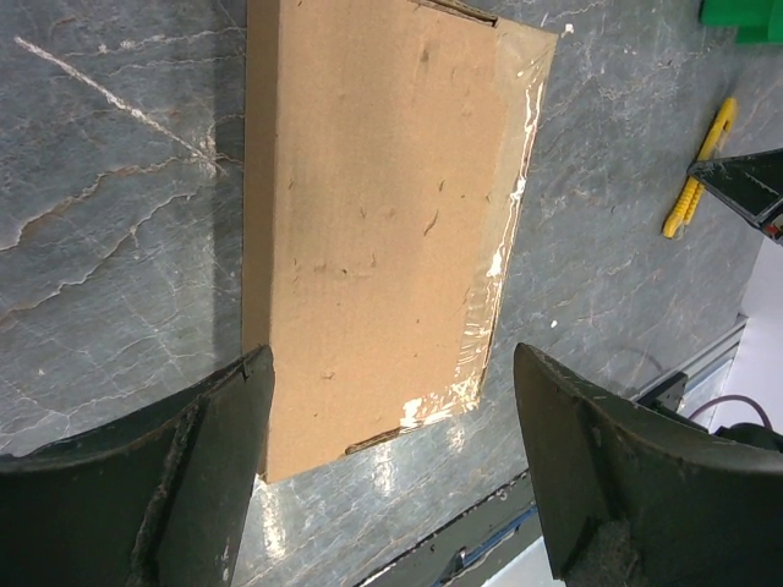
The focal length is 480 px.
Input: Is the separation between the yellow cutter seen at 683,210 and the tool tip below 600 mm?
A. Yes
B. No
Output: A.
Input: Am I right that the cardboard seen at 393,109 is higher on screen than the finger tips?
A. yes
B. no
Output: A.
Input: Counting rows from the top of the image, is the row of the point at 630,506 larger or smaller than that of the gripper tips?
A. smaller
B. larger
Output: B.
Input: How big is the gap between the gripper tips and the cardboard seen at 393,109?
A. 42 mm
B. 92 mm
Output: B.
